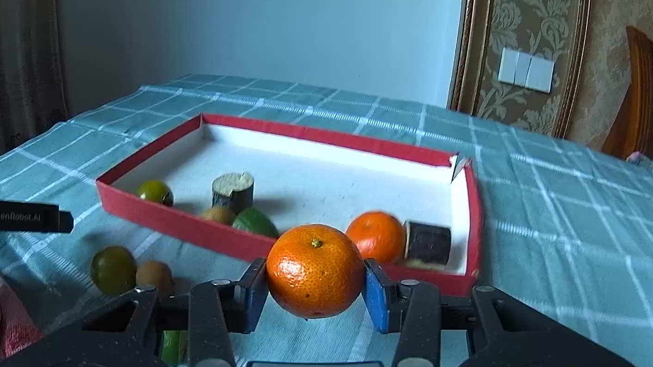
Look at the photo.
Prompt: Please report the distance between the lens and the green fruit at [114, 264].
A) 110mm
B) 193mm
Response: B

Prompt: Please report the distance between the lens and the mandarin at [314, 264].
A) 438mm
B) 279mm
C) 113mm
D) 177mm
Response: C

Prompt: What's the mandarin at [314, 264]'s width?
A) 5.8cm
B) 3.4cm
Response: B

